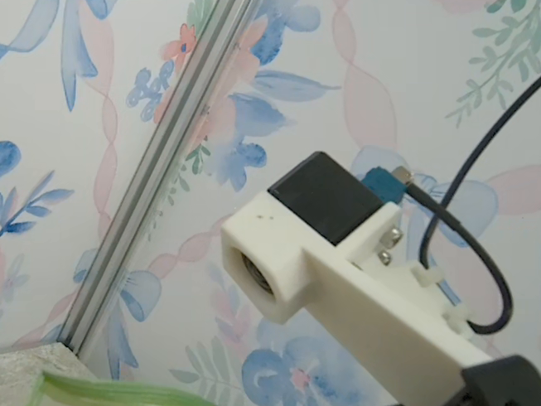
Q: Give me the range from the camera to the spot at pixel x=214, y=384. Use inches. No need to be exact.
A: 27in or so.
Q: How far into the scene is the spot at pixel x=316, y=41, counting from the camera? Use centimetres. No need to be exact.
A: Maybe 67cm.
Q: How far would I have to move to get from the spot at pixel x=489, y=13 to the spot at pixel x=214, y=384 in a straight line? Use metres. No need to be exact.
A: The distance is about 0.48m.
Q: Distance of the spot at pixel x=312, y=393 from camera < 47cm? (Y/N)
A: N
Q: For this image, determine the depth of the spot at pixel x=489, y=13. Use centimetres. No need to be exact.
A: It's 62cm away.
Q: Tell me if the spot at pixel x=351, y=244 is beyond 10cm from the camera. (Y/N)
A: Y
